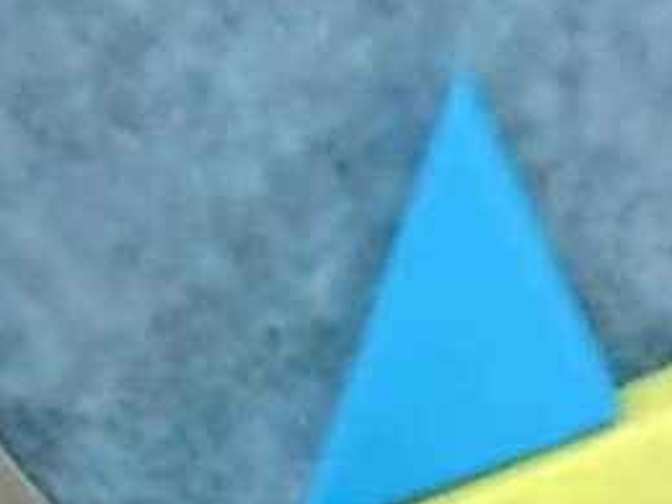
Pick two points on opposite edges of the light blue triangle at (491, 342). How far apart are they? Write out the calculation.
Real span ≈ 2.3 cm
Edge pixels: (375, 302), (614, 386)
Span in pixels = √((614 - 375)² + (386 - 302)²) = 253 px
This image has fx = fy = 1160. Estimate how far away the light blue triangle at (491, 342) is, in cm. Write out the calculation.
Depth = focal length × real span / span in pixels = 1160 × 2.3 / 253 = 10.5 cm
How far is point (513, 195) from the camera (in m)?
0.10
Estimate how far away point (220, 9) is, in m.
0.10
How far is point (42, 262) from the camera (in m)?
0.11
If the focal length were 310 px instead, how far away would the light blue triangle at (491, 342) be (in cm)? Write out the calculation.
Depth = focal length × real span / span in pixels = 310 × 2.3 / 253 = 2.8 cm
